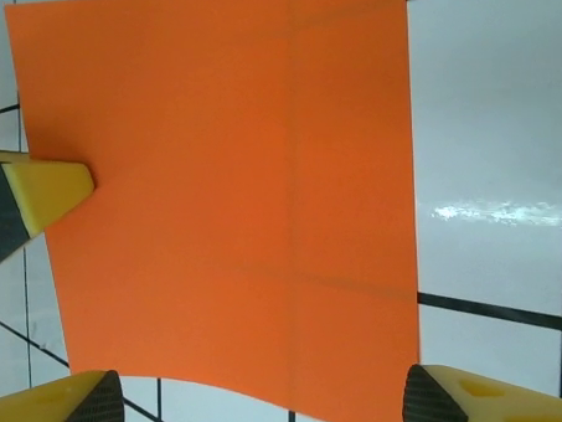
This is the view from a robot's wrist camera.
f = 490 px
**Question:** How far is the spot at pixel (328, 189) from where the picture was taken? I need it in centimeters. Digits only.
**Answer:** 18.9

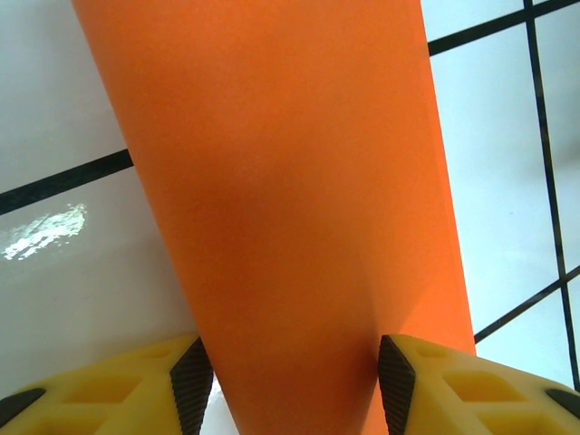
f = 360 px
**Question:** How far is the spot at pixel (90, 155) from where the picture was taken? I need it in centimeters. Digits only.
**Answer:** 7.7

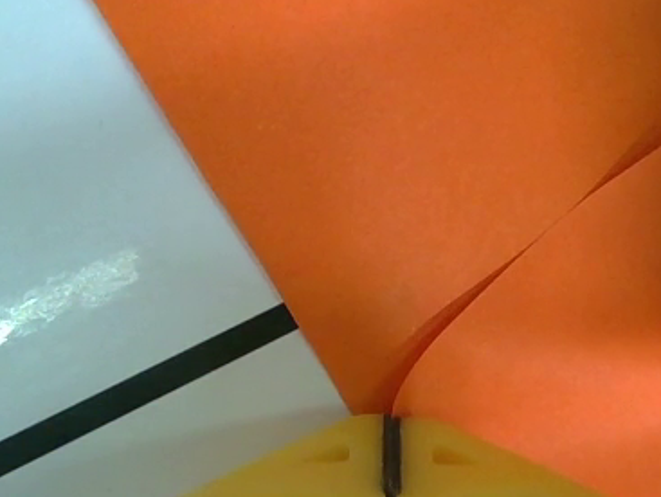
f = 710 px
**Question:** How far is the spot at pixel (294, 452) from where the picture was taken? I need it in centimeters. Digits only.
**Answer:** 8.3

